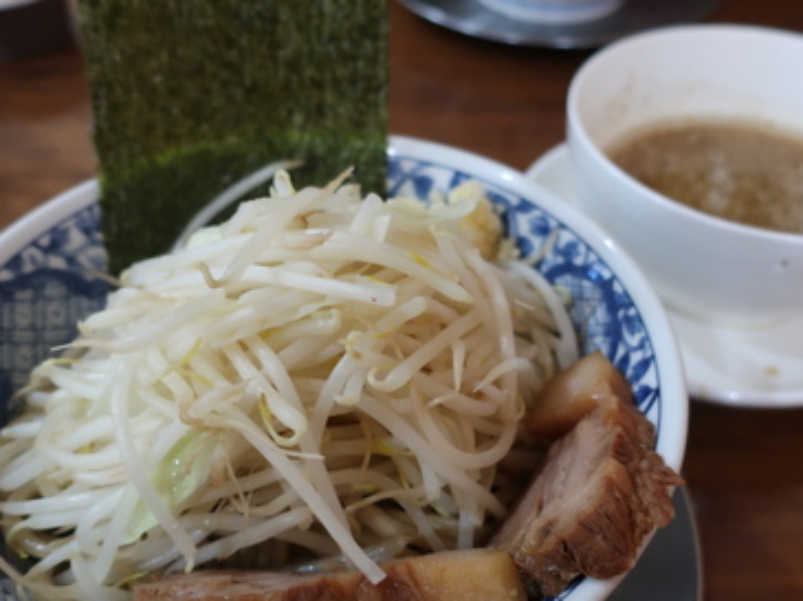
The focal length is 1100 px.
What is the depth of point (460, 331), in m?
0.287
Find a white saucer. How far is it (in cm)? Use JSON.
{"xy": [801, 344], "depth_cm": 36.9}
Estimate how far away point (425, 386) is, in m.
0.278
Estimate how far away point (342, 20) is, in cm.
33.2
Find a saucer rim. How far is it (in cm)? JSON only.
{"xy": [786, 395], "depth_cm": 34.1}
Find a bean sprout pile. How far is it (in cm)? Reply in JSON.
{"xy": [280, 401], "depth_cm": 26.4}
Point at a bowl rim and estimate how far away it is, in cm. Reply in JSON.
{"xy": [751, 40], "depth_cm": 43.2}
